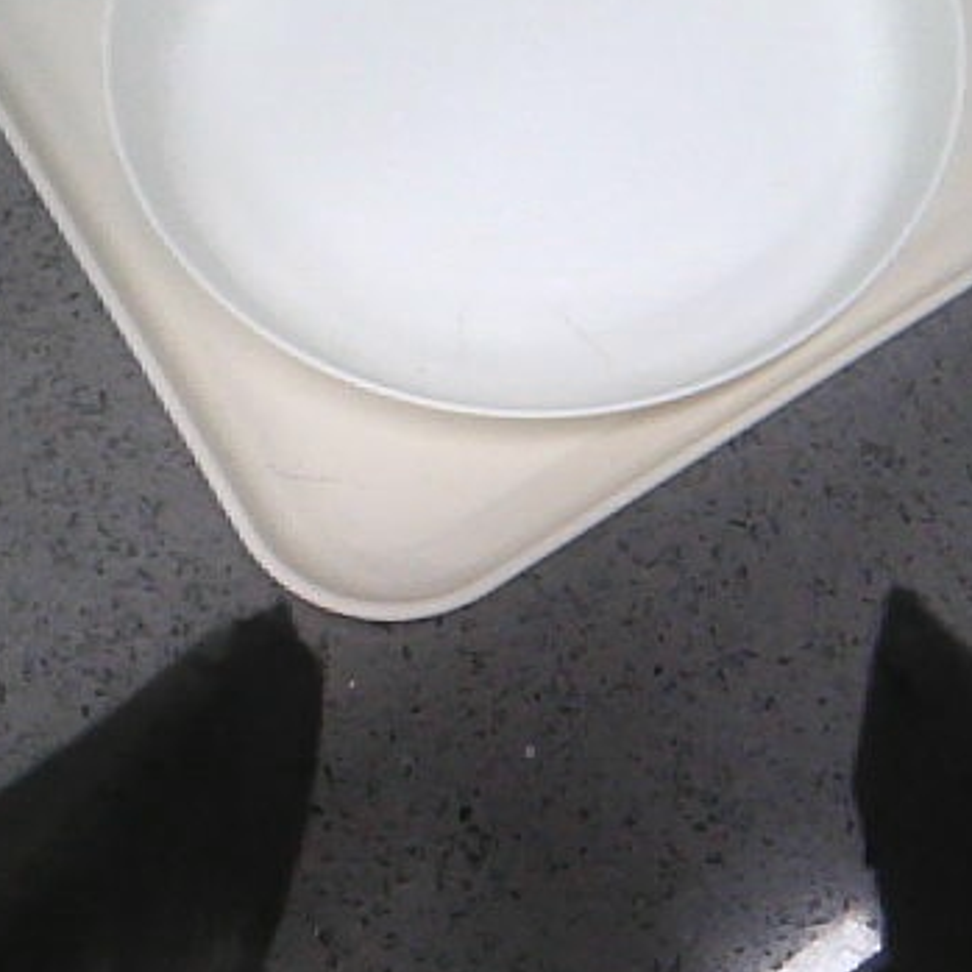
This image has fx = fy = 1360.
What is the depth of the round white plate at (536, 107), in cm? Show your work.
True size ≈ 18.2 cm
Edges: (110, 107), (956, 107)
Size in the image = 956 − 110 = 846 px
Distance = focal length × true size / size in the image = 1360 × 18.2 / 846 = 29.3 cm
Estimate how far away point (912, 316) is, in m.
0.291
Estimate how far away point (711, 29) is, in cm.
31.9
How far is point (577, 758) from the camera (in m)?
0.258
